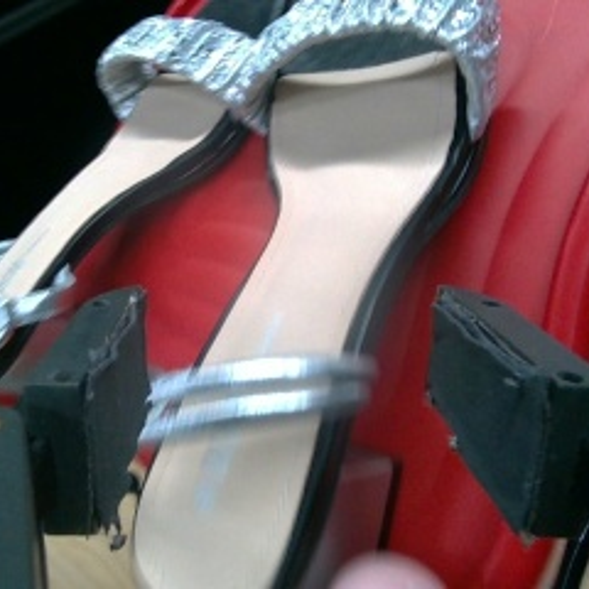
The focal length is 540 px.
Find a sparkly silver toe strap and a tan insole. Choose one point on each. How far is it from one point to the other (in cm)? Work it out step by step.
Sparkly silver toe strap: at (290, 386), depth ≈ 17.2 cm
Tan insole: at (359, 136), depth ≈ 20.5 cm
Gap in the image plane ≈ 9.5 cm
Depth gap = 20.5 - 17.2 = 3.3 cm
Distance = √(gap in the image plane² + depth gap²) = √(9.5² + 3.3²) = 10.1 cm
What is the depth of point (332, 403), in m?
0.17
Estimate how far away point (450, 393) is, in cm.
9.9
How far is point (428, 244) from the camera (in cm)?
18.5
